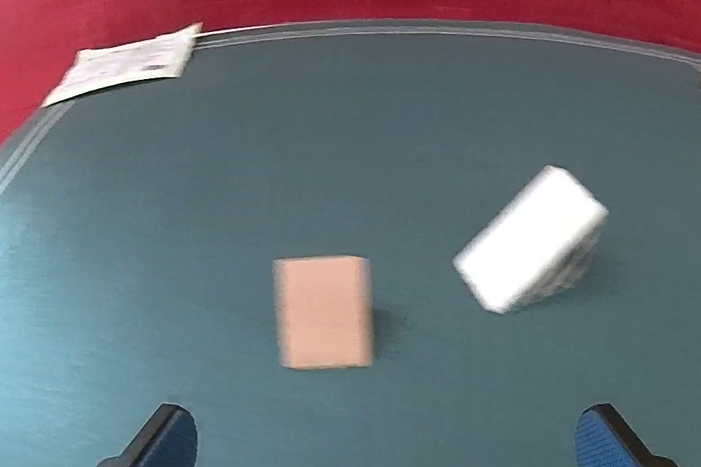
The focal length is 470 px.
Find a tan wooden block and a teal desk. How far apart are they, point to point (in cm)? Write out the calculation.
Tan wooden block: at (323, 312), depth ≈ 16.5 cm
Teal desk: at (387, 134), depth ≈ 27.1 cm
Offset across the image ≈ 9.9 cm
Depth offset = 27.1 - 16.5 = 10.6 cm
Straight-line distance = √(offset across the image² + depth offset²) = √(9.9² + 10.6²) = 14.5 cm
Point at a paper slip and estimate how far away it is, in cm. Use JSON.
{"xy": [130, 67], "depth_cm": 34.8}
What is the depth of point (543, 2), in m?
0.412
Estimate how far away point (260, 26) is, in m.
0.418
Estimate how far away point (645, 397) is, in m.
0.158
